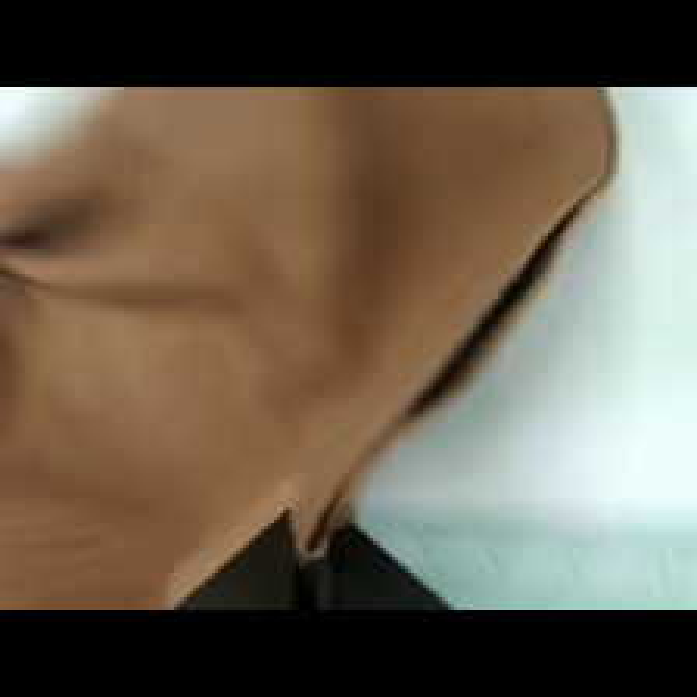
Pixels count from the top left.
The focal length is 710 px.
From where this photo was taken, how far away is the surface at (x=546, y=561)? Looks like 33 cm.
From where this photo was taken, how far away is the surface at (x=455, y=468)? Looks like 35 cm.
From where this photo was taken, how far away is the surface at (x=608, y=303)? Looks like 29 cm.
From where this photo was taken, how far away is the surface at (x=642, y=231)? Looks like 28 cm.
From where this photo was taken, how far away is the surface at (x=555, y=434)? Looks like 32 cm.
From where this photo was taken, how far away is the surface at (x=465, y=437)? Looks like 34 cm.
